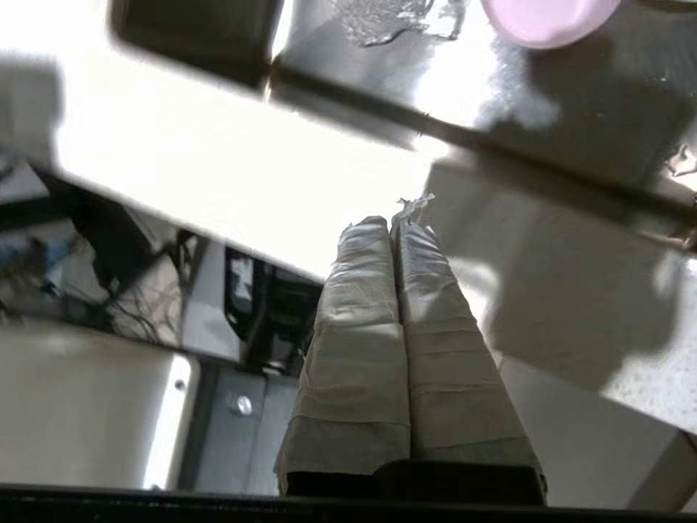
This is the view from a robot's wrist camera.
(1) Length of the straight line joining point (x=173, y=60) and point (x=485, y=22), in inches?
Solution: 11.8 inches
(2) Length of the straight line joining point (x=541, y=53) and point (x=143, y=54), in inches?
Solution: 14.1 inches
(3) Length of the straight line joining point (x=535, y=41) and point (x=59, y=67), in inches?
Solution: 15.8 inches
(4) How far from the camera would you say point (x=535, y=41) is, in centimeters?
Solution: 43.8 centimeters
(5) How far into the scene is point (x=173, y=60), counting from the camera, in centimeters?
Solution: 32.6 centimeters
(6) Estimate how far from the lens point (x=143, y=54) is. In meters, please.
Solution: 0.317 meters
